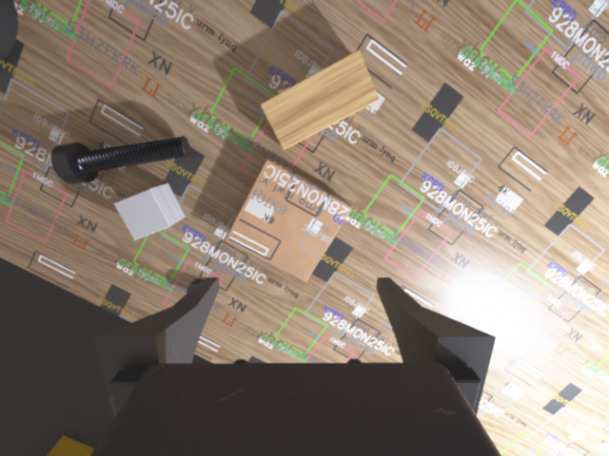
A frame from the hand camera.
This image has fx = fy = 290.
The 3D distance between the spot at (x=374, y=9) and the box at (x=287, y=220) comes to 20.9 centimeters.
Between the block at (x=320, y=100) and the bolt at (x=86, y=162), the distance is 22.5 centimeters.
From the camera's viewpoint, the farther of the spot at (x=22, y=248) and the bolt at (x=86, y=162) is the spot at (x=22, y=248).
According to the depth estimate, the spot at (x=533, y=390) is 39.0 centimeters from the camera.
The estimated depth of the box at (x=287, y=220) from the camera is 29.9 centimeters.
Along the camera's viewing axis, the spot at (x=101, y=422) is 150.2 centimeters out.
